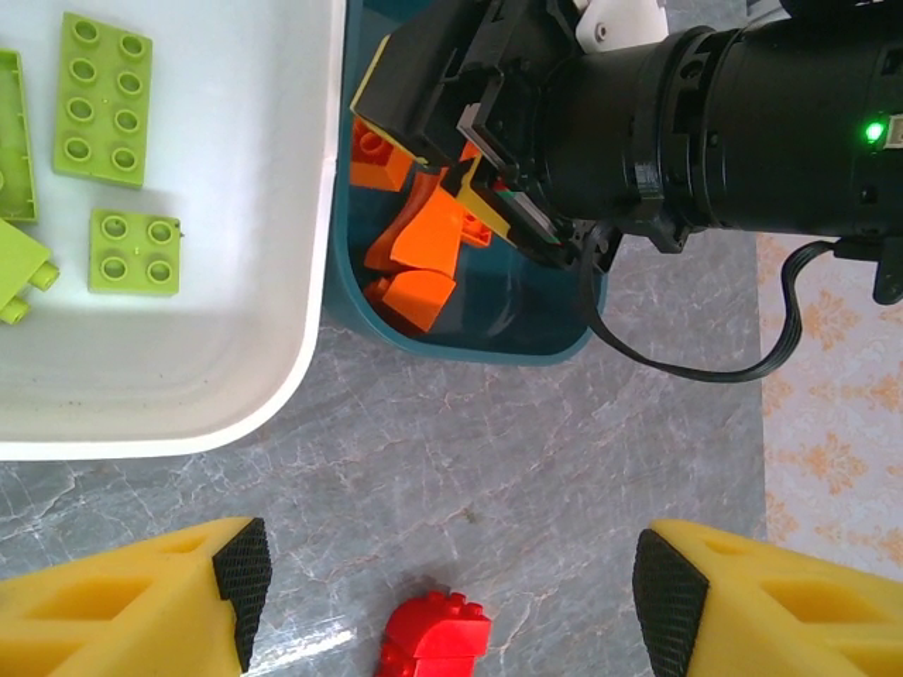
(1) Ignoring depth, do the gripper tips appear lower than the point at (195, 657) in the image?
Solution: No.
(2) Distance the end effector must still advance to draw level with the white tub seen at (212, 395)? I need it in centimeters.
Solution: 13.3 cm.
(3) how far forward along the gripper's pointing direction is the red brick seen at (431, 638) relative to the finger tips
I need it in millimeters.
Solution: 118 mm.
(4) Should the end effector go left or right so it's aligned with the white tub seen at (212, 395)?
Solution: Left.
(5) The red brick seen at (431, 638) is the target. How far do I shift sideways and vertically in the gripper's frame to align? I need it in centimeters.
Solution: Left by 1.0 cm; down by 18.8 cm.
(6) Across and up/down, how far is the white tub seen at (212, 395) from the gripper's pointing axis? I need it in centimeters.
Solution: Left by 10.3 cm; down by 5.3 cm.
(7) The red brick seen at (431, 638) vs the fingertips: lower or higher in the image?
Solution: Lower.
